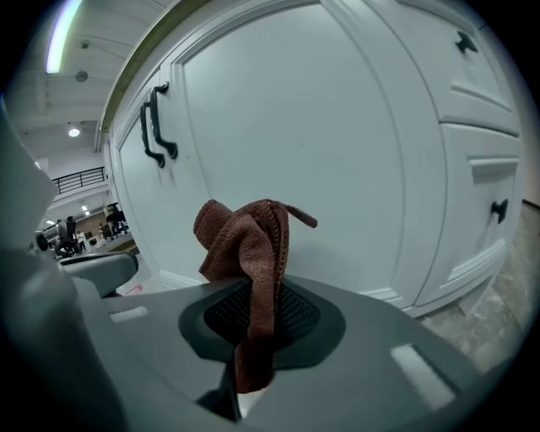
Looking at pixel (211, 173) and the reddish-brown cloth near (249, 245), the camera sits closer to the reddish-brown cloth near (249, 245).
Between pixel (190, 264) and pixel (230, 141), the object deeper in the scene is pixel (190, 264).
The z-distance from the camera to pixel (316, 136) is 8.6 centimetres.
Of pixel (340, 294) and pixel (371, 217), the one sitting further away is pixel (371, 217).
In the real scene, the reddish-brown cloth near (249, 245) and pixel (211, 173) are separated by 8.8 centimetres, point to point.
